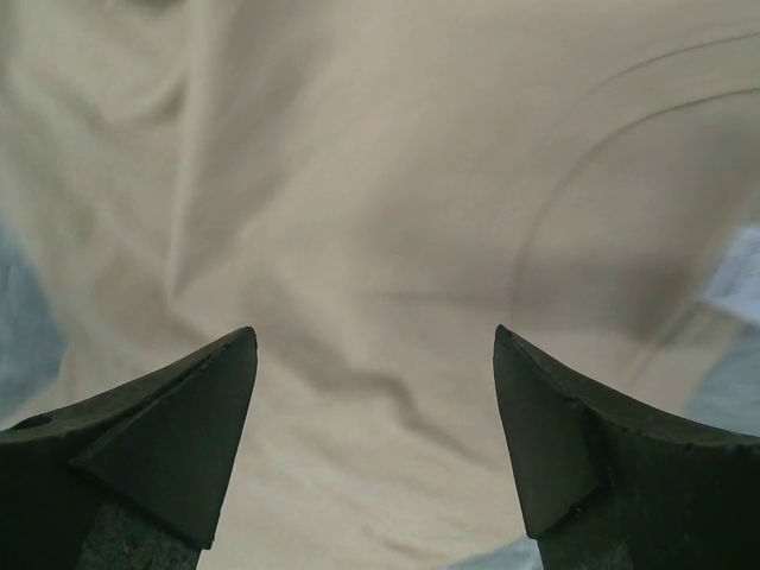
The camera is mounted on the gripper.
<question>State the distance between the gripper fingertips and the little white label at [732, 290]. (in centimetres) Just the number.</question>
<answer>13.9</answer>
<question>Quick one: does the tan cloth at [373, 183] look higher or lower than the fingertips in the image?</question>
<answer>higher</answer>
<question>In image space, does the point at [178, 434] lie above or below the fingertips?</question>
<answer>below</answer>
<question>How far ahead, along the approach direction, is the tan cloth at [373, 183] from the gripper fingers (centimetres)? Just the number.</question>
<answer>7.2</answer>
